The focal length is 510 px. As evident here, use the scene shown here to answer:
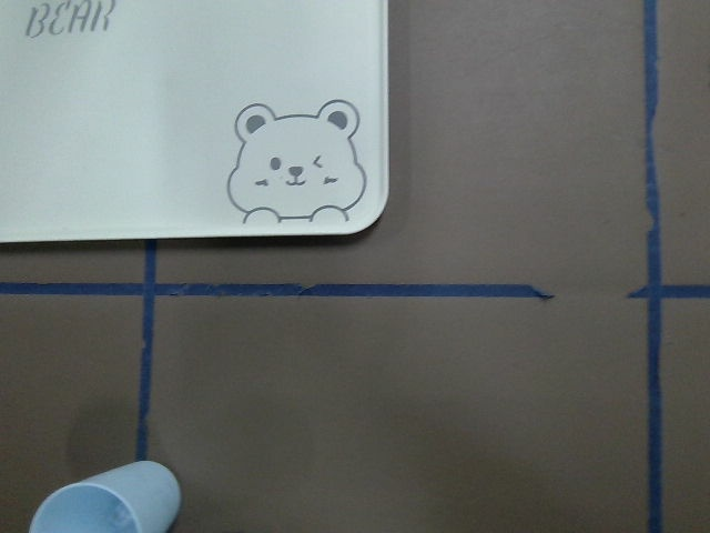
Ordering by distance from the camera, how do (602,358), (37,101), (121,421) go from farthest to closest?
(37,101), (121,421), (602,358)

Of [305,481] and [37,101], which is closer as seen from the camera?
[305,481]

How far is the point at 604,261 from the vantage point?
0.386m

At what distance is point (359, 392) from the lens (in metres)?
0.398

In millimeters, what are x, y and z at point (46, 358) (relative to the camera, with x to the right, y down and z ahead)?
(-258, 77, 425)

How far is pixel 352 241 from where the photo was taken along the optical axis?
40.6cm

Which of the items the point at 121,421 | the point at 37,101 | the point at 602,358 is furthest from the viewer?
the point at 37,101

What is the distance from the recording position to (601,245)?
1.269 feet

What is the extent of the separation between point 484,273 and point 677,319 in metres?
0.144

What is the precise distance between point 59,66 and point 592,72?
17.44 inches

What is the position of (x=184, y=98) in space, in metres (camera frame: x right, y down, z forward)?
(-0.143, -0.139, 0.428)

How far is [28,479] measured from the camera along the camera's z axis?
0.420m

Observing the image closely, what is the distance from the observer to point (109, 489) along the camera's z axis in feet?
1.086

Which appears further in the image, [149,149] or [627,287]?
[149,149]

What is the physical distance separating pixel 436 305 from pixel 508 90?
178 millimetres

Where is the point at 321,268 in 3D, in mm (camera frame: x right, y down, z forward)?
(-28, 3, 407)

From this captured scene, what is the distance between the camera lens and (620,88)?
0.393 m

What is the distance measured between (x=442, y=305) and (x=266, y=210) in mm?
158

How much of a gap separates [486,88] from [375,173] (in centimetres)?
11.0

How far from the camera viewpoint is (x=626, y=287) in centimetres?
38.3

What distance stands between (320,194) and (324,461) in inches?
8.20

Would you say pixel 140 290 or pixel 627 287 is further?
pixel 140 290

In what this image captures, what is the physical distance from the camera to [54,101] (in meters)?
0.440
